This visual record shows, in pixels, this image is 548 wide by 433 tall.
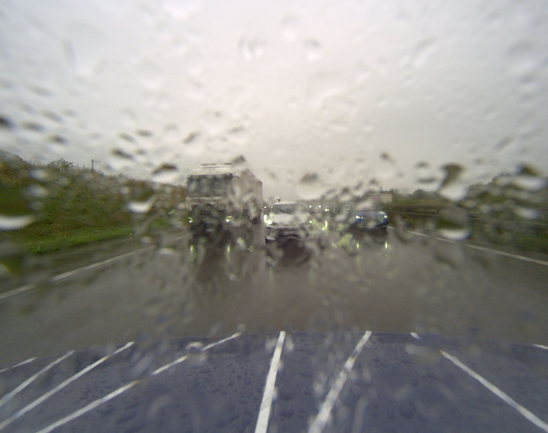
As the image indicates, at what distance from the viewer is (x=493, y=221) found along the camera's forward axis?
31.1 ft

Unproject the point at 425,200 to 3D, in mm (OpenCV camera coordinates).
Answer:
(37395, -3934, 61028)

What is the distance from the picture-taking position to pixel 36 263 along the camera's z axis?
30.8 ft

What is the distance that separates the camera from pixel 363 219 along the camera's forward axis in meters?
12.7

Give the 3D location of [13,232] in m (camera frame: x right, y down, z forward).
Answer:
(-12.08, 0.73, 12.32)

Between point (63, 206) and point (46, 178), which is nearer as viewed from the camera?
point (63, 206)

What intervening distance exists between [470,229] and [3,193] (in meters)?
21.5

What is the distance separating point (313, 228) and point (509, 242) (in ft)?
19.6

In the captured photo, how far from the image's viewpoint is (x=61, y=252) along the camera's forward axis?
10.3 m

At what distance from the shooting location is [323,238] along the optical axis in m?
11.3

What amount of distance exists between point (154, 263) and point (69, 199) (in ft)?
48.2

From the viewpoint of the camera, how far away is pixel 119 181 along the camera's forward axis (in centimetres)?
2682

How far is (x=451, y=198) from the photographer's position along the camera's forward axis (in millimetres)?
49987

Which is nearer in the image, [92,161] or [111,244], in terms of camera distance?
[111,244]

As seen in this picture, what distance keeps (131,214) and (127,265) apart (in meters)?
15.4

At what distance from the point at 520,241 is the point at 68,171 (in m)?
28.9

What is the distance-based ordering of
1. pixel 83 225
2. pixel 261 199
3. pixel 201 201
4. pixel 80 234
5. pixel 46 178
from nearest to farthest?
1. pixel 201 201
2. pixel 80 234
3. pixel 83 225
4. pixel 46 178
5. pixel 261 199

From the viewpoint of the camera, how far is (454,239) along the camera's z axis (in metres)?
10.0

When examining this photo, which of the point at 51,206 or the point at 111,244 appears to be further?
the point at 51,206

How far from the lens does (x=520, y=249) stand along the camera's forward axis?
713 cm

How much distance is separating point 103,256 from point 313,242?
7583 mm

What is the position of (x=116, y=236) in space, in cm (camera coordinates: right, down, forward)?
(-815, 103, 1357)

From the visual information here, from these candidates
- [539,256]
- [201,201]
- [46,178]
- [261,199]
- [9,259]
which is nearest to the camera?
[539,256]
